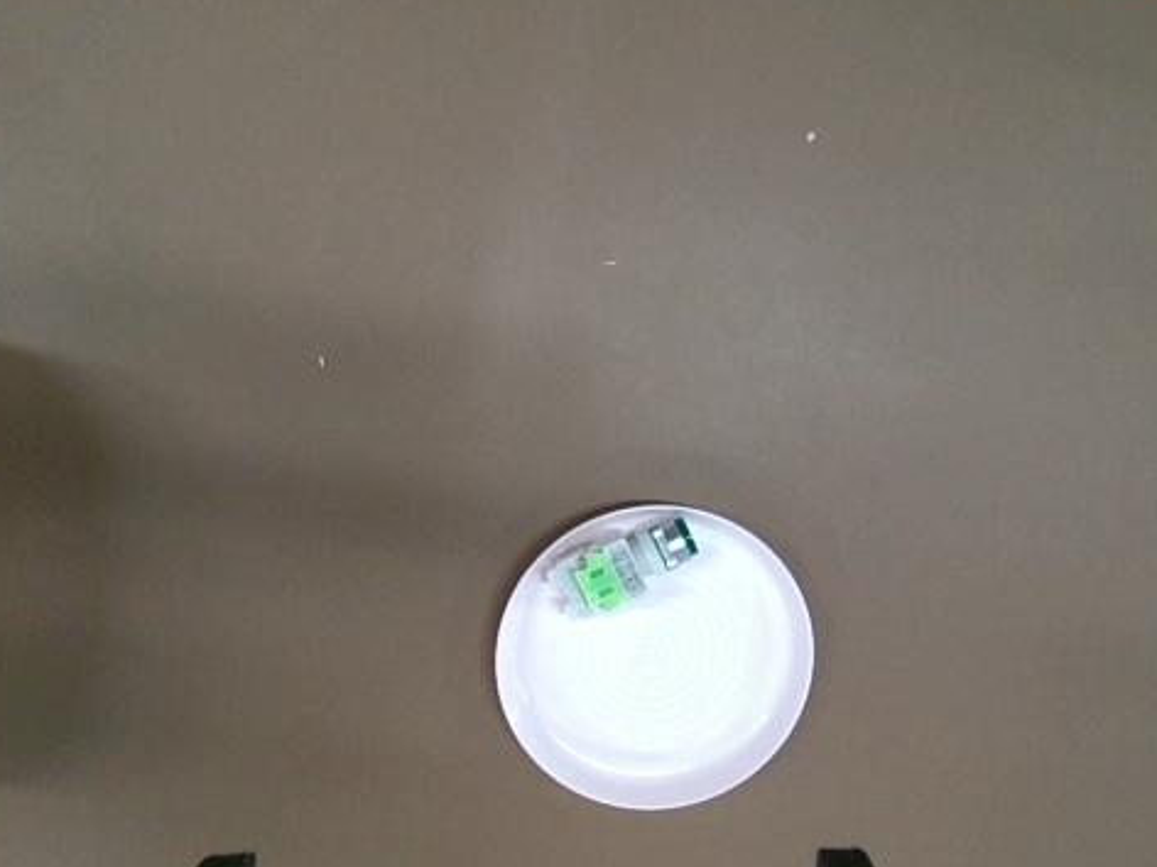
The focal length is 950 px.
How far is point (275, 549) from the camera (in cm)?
54.1
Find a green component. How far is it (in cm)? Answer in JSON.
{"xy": [599, 581], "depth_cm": 52.5}
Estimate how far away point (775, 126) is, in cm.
51.2
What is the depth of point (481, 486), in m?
0.541
